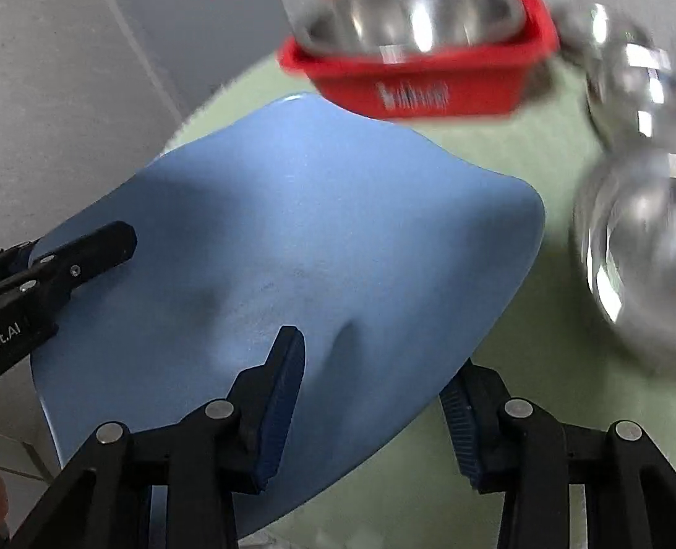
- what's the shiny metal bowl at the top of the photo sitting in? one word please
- tub
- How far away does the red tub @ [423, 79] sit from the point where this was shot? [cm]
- 25.0cm
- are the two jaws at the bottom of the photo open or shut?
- they're open
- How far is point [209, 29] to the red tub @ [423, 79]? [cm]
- 138.6cm
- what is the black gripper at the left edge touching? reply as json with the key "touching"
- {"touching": "blue plate"}
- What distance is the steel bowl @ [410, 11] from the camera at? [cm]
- 31.8cm
